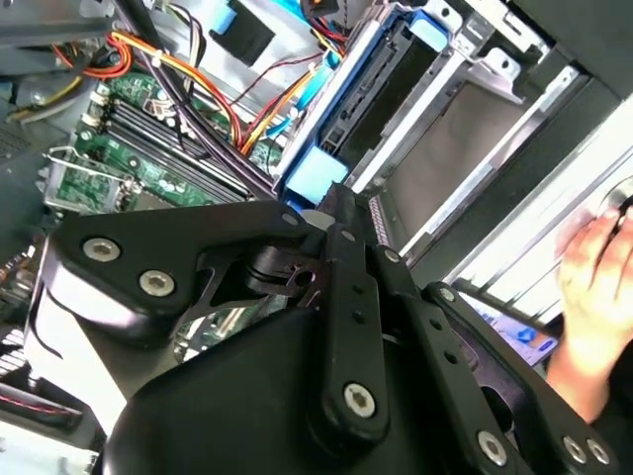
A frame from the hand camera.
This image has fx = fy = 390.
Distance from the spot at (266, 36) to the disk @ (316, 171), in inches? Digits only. 6.3
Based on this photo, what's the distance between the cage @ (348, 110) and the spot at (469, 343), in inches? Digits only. 4.9
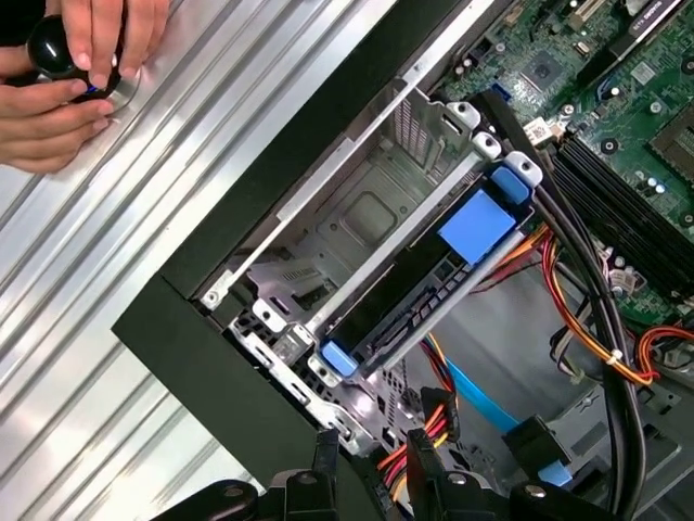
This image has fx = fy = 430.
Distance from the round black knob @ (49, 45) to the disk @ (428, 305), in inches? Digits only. 13.4
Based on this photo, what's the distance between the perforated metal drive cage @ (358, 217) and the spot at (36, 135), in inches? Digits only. 10.4
